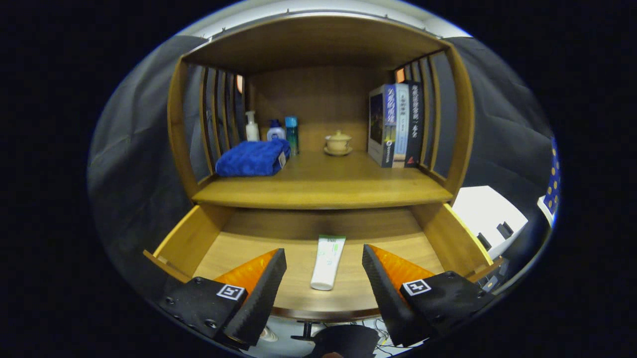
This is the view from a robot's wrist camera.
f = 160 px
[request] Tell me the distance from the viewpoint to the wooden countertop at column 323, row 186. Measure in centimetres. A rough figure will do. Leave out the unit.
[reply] 32
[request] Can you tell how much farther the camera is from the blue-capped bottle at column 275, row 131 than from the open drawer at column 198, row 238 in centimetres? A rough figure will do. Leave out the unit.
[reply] 26
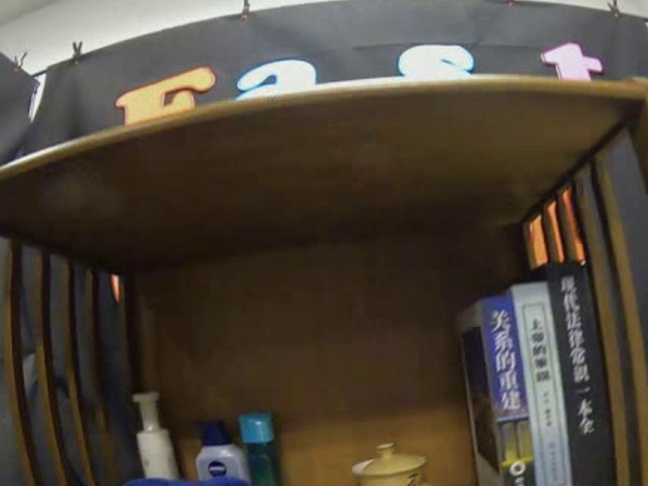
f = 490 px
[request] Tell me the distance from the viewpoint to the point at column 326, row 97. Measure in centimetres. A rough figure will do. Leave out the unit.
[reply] 33
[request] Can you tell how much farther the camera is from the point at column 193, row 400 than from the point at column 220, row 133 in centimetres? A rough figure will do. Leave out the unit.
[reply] 29
